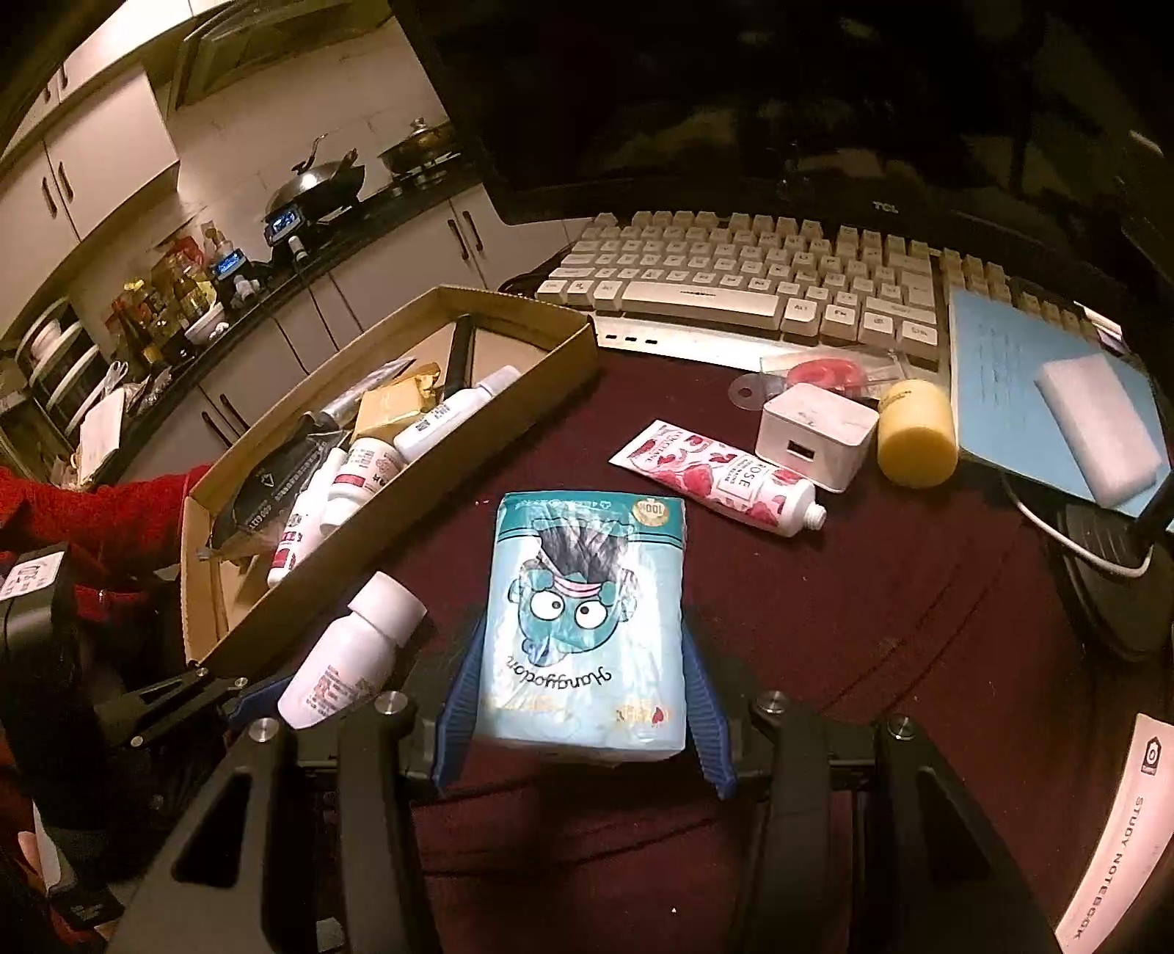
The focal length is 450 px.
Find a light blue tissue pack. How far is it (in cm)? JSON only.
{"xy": [580, 664], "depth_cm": 10.2}
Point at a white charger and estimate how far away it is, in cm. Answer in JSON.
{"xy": [813, 432], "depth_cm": 15.6}
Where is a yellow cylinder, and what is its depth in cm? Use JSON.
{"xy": [915, 428], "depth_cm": 14.6}
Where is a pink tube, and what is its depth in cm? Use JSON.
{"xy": [764, 494], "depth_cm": 16.9}
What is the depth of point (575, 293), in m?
0.30
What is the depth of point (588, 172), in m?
0.31
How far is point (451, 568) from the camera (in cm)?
20.7
